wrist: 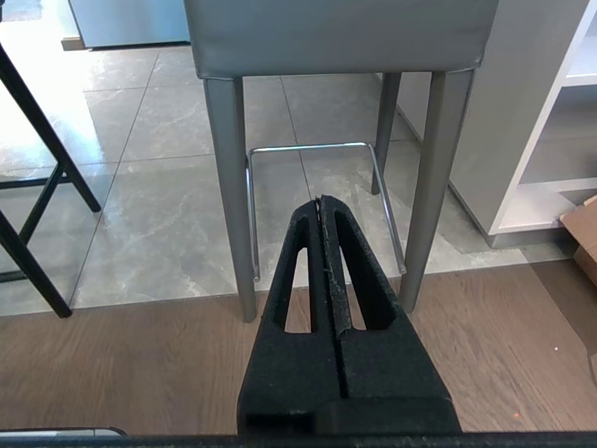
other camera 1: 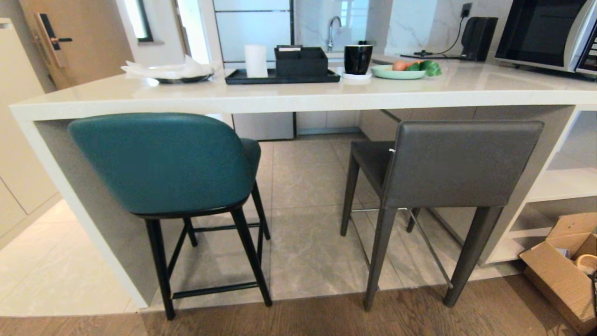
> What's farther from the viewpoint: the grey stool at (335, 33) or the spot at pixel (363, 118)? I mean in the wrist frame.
The spot at pixel (363, 118).
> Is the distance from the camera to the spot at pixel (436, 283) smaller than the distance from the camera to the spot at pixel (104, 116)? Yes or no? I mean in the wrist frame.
Yes.
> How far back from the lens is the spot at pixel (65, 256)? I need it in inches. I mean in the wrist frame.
41.1 inches.
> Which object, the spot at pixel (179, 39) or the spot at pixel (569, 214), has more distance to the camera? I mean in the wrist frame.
The spot at pixel (179, 39).
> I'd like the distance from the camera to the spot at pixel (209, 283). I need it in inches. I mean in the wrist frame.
38.5 inches.
